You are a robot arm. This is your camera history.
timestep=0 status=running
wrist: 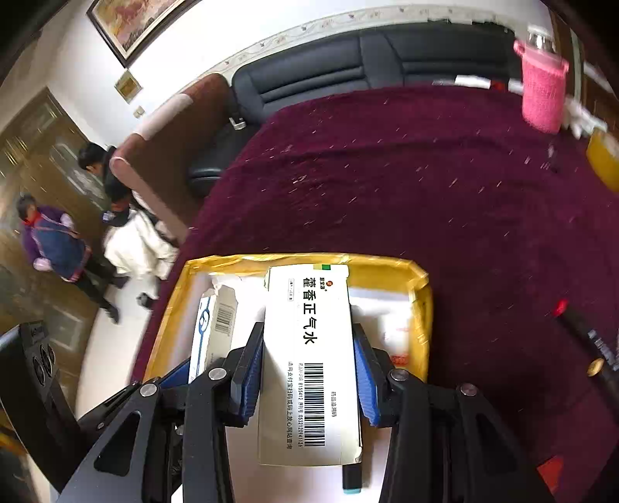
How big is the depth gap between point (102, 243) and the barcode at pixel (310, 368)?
Roughly 1.973m
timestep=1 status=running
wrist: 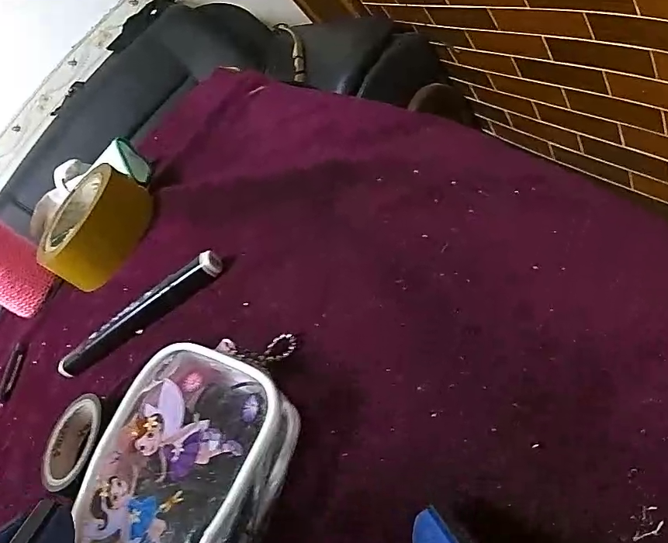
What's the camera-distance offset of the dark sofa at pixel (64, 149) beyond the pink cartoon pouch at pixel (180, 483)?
Roughly 1.124m
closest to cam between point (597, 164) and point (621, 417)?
Point (621, 417)
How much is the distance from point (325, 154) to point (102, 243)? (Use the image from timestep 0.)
Roughly 3.043m
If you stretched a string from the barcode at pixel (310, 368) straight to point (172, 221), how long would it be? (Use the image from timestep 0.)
Roughly 1.378m
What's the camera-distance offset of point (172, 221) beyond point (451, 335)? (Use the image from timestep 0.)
Roughly 1.053m
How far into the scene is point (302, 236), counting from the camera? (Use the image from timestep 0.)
Roughly 0.245m
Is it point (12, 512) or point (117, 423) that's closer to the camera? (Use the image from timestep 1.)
Point (117, 423)
